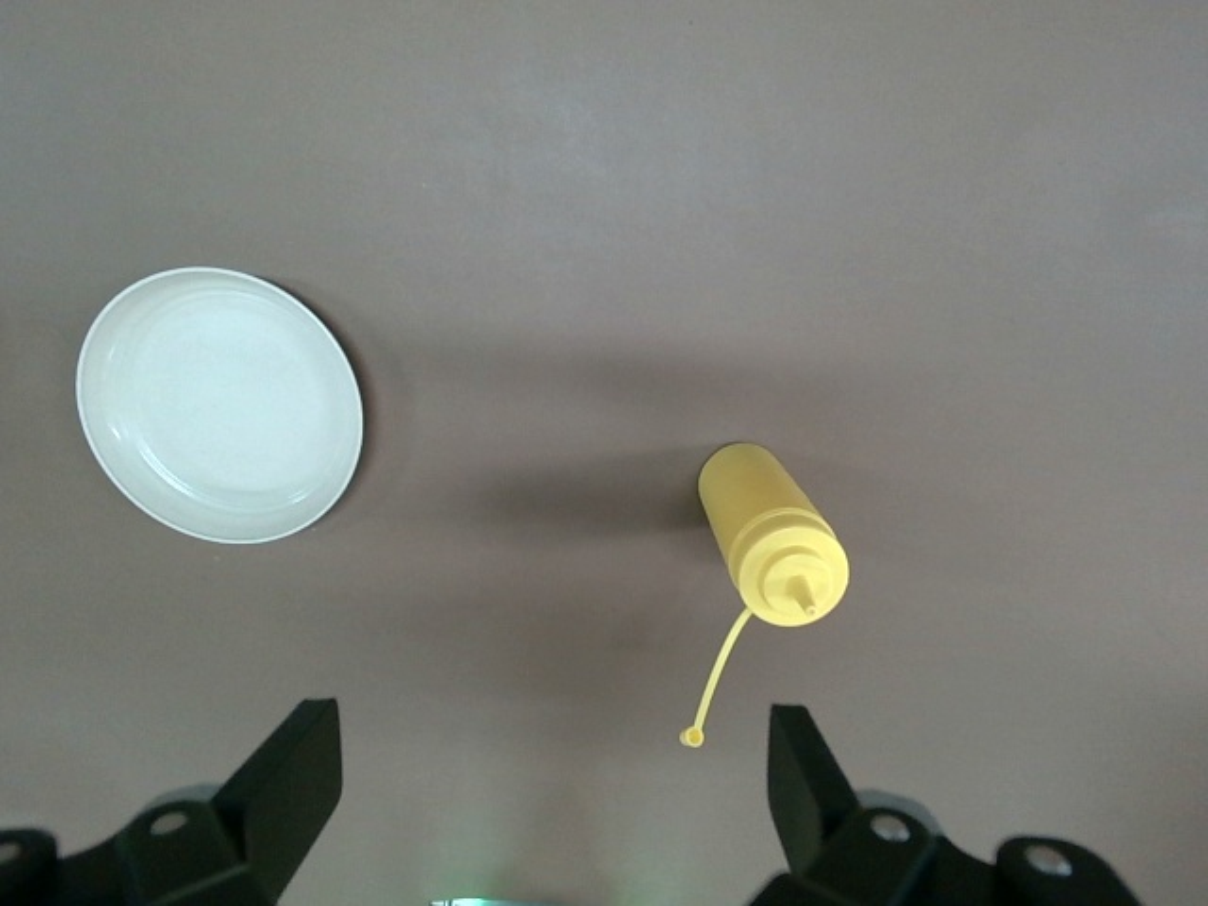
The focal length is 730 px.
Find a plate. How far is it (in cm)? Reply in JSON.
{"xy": [216, 391], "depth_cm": 52.9}
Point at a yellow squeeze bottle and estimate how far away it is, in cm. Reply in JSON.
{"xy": [786, 561], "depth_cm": 39.2}
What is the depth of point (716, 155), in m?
0.49
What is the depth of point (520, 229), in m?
0.51
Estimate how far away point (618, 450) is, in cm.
55.0
